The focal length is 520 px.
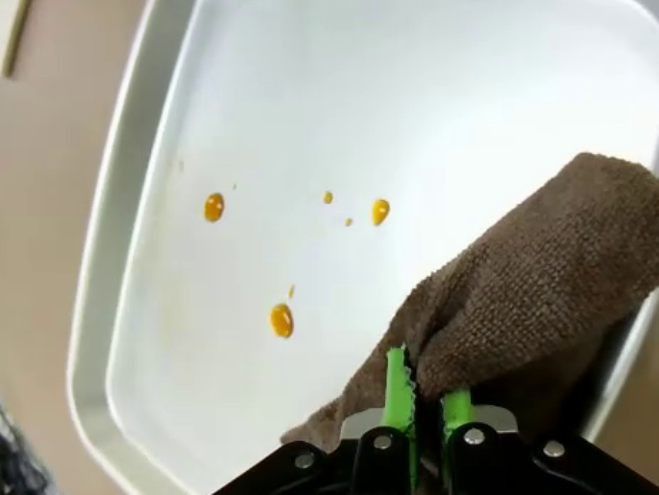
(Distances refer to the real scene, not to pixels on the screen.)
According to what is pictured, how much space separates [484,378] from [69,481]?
434mm

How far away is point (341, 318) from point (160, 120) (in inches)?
6.70

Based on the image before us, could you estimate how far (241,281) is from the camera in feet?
0.878

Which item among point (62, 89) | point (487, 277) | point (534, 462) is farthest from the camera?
point (62, 89)

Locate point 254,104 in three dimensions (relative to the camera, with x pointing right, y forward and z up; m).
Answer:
(-0.039, 0.261, 0.074)

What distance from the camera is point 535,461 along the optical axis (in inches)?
3.51

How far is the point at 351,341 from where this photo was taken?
0.754ft

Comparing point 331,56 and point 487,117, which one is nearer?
point 487,117

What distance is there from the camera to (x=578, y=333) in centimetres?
11.0

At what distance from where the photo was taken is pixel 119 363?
33.6 centimetres

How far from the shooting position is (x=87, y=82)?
0.358m

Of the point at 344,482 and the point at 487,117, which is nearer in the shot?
the point at 344,482

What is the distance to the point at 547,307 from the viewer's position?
0.356 feet

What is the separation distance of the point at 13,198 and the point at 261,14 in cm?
33.3

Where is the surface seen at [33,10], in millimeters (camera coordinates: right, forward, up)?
(-301, 431, 238)

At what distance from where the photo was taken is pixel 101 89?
1.130 ft

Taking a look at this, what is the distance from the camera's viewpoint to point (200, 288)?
0.285 meters

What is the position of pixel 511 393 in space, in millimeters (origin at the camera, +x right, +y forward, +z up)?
(46, 124, -37)

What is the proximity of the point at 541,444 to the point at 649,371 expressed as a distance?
98mm

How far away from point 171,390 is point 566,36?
0.929ft

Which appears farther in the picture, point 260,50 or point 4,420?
point 4,420

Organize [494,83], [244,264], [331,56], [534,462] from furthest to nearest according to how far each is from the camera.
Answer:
[244,264], [331,56], [494,83], [534,462]

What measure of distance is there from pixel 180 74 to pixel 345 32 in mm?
117
